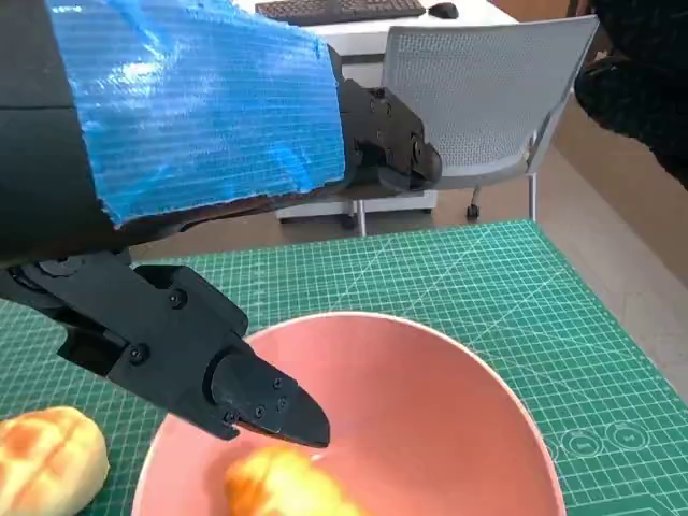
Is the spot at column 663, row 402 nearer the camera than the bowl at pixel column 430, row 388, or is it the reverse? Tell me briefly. The bowl at pixel column 430, row 388, I think.
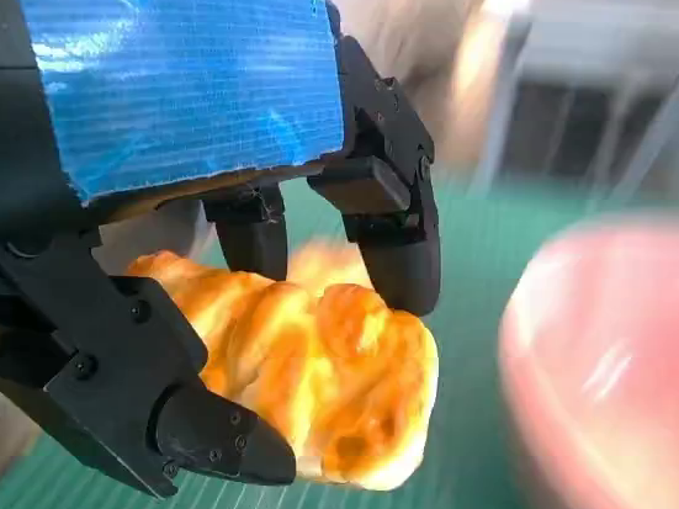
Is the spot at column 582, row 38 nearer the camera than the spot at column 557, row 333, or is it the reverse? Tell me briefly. The spot at column 557, row 333, I think.
